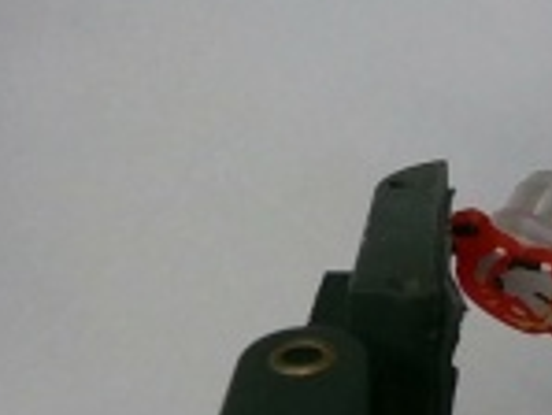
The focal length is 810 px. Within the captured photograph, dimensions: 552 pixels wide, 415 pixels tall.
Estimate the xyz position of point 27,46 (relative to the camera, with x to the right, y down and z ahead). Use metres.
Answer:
(-0.076, -0.052, 0.280)

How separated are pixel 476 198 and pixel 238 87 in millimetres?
82

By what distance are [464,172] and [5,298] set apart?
0.12 meters

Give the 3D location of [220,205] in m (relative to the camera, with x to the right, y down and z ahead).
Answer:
(-0.013, -0.001, 0.210)

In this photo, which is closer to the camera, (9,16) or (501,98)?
(501,98)

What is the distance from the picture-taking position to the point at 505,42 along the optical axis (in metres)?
0.20

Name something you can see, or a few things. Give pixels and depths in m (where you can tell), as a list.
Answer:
- red ring-shaped clip [535,290]
- smooth white table [57,16]: 0.283 m

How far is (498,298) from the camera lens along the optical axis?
88 millimetres

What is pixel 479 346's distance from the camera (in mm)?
161

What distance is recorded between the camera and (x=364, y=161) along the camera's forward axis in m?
0.20

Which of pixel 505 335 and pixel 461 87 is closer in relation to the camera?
pixel 505 335

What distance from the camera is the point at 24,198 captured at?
0.24m

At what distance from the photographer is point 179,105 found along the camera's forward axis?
0.24 meters

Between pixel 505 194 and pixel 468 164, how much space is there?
1.3 centimetres

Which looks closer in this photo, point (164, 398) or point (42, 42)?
point (164, 398)

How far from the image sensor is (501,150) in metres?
0.18

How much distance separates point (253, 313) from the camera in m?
0.19
